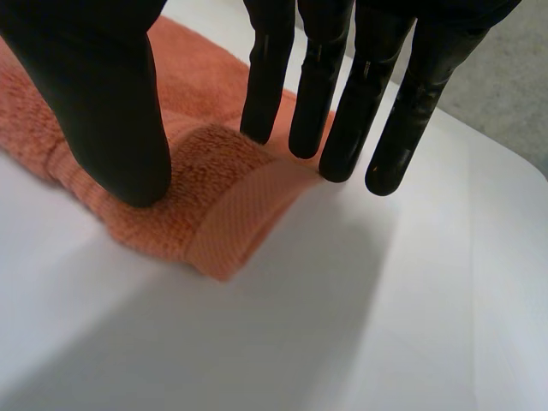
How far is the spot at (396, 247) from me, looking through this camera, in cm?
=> 18.9
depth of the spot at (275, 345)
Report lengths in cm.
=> 12.7
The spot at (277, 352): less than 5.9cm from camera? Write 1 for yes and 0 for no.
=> 0
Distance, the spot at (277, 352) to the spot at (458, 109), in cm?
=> 56.9
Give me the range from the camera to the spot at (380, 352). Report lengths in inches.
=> 5.6
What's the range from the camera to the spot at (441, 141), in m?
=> 0.388
